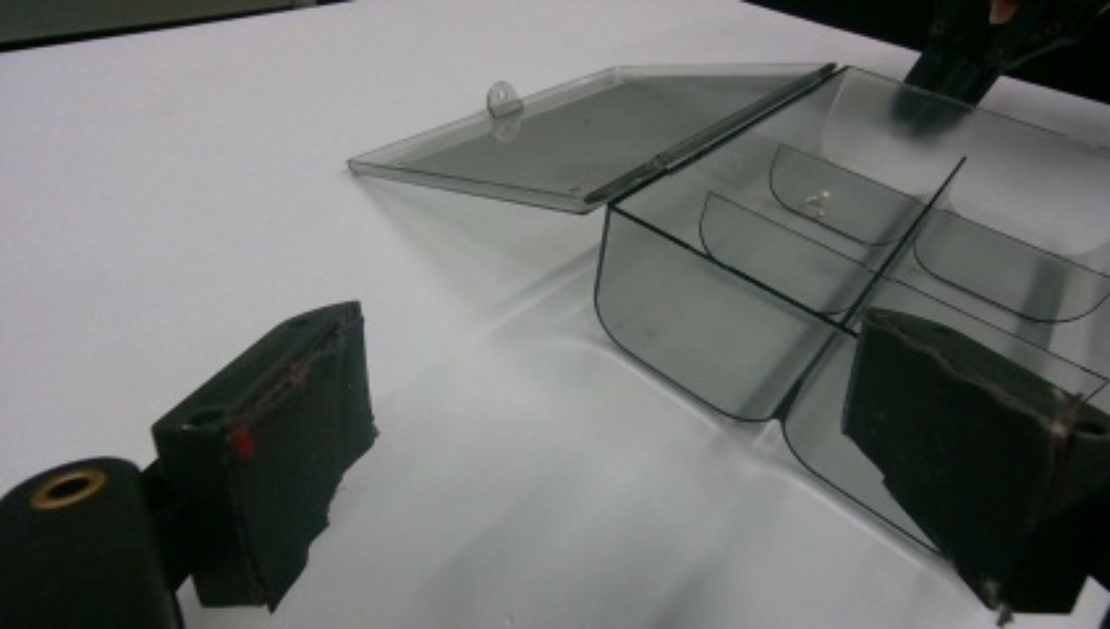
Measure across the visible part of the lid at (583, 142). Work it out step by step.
Actual size ≈ 15.4 cm
Opposite edges: (358, 173), (758, 119)
Size in pixels = √((758 − 358)² + (173 − 119)²) = 404 px
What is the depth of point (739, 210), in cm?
23.1
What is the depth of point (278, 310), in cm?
17.0
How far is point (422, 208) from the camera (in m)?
0.22
